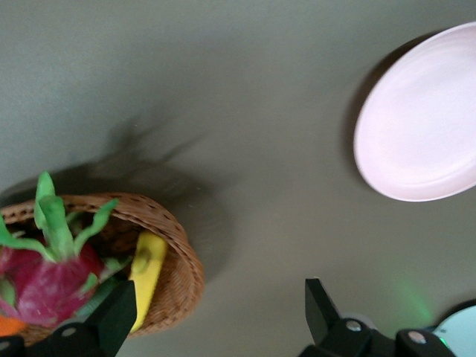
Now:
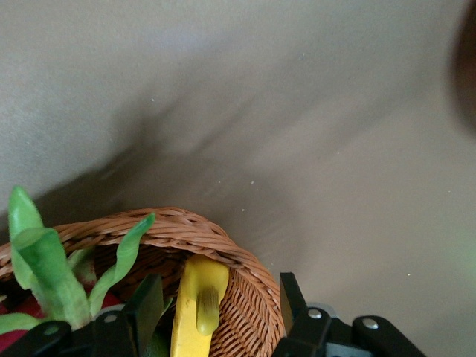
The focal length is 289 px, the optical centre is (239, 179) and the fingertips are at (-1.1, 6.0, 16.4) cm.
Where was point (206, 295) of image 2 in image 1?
[141, 253]
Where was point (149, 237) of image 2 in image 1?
[116, 212]
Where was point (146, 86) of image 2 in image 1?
[133, 116]
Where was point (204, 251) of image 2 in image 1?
[150, 227]
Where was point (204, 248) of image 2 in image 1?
[150, 225]
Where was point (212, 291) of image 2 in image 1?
[146, 251]
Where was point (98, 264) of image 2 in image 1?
[85, 223]
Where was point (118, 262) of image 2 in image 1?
[94, 223]
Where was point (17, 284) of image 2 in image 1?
[35, 224]
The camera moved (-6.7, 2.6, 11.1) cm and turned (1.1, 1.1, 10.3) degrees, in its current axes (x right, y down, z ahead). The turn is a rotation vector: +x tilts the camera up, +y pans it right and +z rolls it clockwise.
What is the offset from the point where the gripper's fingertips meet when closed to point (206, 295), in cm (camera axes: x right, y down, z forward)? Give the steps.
Same point in image 1: (141, 253)
Lens distortion: small
Without the rotation = (141, 253) rotated by (-1.1, -1.1, -10.3) degrees = (150, 276)
Shift in x = 150 - 206 = -56 px
Pixels from centre = 150 - 239 = -89 px
Depth = (focal length · move right - pixels from centre · move ahead) / shift = (289 · (-6.7) - (-89) · 11.1) / (-56) = (-1936.3 - (-987.9)) / (-56) = -948.4 / (-56) = 16.9 cm
Right of the camera = (x - centre x) · depth / focal length = (206 - 239) · 16.9 / 289 = -1.9 cm
Down from the camera = (y - centre y) · depth / focal length = (295 - 179) · 16.9 / 289 = 6.8 cm
From the fingertips = (right, down, depth) - fingertips = (-1.9, 6.8, 16.9) - (-1.1, 6.0, 16.4) = (-0.8, 0.8, 0.5) cm
Between the fingers? maybe
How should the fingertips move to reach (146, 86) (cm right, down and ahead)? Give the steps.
Same point in image 1: (133, 116)
Lens distortion: small
Without the rotation = (133, 116) rotated by (-1.1, -1.1, -10.3) degrees = (118, 142)
Shift in y = 142 - 86 = 56 px
Pixels from centre = 142 - 179 = -37 px
Depth = (focal length · move down - pixels from centre · move ahead) / shift = (289 · 2.6 - (-37) · 11.1) / 56 = (751.4 - (-410.7)) / 56 = 1162.1 / 56 = 20.8 cm
Right of the camera = (x - centre x) · depth / focal length = (146 - 239) · 20.8 / 289 = -6.7 cm
Down from the camera = (y - centre y) · depth / focal length = (86 - 179) · 20.8 / 289 = -6.7 cm
From the fingertips = (right, down, depth) - fingertips = (-6.7, -6.7, 20.8) - (-1.1, 6.0, 16.4) = (-5.6, -12.7, 4.4) cm
Between the fingers? no
